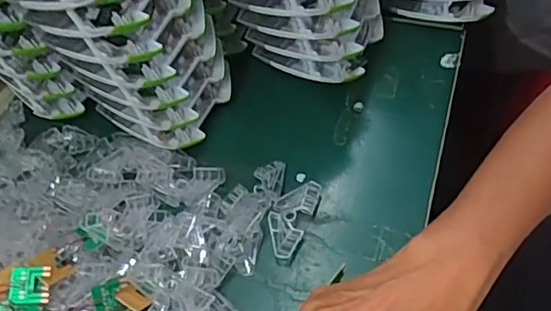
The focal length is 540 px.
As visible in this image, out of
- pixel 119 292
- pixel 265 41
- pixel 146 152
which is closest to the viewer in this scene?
pixel 119 292

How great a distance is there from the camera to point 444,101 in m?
0.479

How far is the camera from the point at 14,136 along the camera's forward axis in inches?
19.30

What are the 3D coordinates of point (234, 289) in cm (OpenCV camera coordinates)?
(-3.0, 9.8, 39.8)

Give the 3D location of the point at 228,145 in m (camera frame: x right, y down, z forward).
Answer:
(-0.041, -0.009, 0.475)

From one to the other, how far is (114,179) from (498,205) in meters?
0.291

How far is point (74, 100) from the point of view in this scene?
0.501m

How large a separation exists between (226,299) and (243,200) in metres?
0.078

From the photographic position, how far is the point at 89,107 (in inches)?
19.72

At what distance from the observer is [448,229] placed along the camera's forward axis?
0.316 metres

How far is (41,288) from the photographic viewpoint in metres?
0.375

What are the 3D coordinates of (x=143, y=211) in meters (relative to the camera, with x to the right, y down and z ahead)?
(-0.104, 0.044, 0.429)

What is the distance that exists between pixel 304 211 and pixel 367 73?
5.82 inches

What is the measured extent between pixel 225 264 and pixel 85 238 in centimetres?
11.1

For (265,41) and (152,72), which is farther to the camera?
(265,41)

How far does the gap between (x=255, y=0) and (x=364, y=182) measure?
175mm

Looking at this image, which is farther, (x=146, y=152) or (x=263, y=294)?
(x=146, y=152)

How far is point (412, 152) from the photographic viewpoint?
0.457 meters

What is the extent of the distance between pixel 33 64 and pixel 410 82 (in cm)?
33.2

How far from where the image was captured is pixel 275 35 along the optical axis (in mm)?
470

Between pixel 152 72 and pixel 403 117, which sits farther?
pixel 403 117

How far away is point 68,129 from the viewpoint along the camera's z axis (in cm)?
49.8

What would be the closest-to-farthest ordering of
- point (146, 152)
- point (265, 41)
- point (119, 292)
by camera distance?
1. point (119, 292)
2. point (146, 152)
3. point (265, 41)
